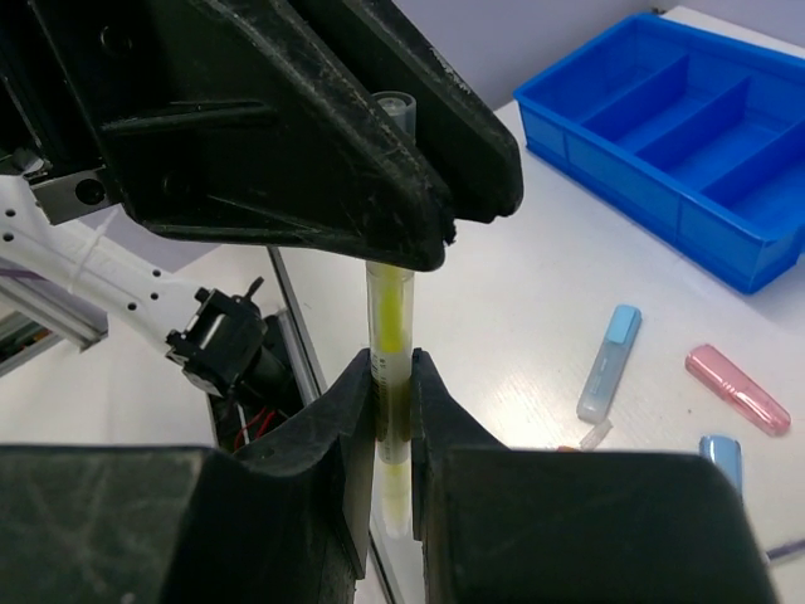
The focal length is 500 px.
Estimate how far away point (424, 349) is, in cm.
52.9
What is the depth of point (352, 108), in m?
0.08
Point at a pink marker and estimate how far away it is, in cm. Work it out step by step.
Position in the image: (708, 365)
Endpoints: (729, 403), (749, 378)
Span in the image = √((749 − 729)² + (403 − 378)²) = 32 px
Real span ≈ 2.6 cm
Distance from the camera = focal length × real span / span in the image = 500 × 2.6 / 32 = 40.6 cm
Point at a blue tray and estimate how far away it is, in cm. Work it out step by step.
Position in the image: (694, 131)
Endpoints: (630, 215), (745, 44)
Span in the image = √((745 − 630)² + (215 − 44)²) = 206 px
Real span ≈ 21.1 cm
Distance from the camera = focal length × real span / span in the image = 500 × 21.1 / 206 = 51.2 cm
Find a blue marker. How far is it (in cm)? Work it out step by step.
Position in the image: (624, 324)
Endpoints: (587, 422), (632, 307)
Span in the image = √((632 − 587)² + (422 − 307)²) = 123 px
Real span ≈ 11.6 cm
Distance from the camera = focal length × real span / span in the image = 500 × 11.6 / 123 = 47.2 cm
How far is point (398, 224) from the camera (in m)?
0.08
